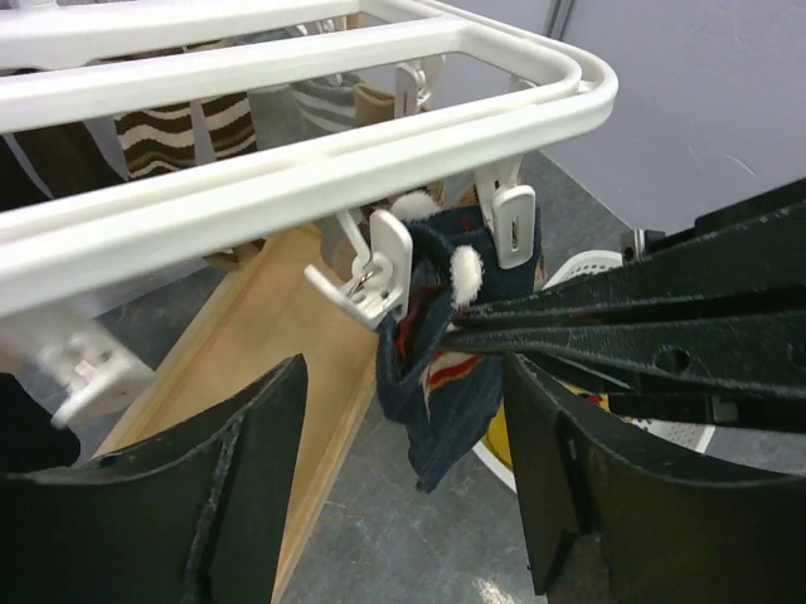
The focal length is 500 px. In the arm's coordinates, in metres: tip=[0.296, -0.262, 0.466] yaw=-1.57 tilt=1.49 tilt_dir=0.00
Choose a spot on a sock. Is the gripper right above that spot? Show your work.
Sock: at (454, 390)
Where the gripper would land: (383, 569)
Error right in the image ~ 0.026 m
Error up in the image ~ 0.027 m
Image right, in the arm's axes = (cos(yaw), sin(yaw)) = (cos(-1.57), sin(-1.57)) = (0.001, -1.000)
Image up, in the arm's axes = (-sin(yaw), cos(yaw)) = (1.000, 0.001)
Move = error right * image right + error up * image up = 0.026 * (0.001, -1.000) + 0.027 * (1.000, 0.001) = (0.027, -0.026) m
Goal = tip + move = (0.296, -0.262) + (0.027, -0.026) = (0.323, -0.288) m
Length of the move = sqrt(0.027**2 + (-0.026)**2) = 0.037 m
Lined up (within 0.02 m)? 0.037 >= 0.02, so no
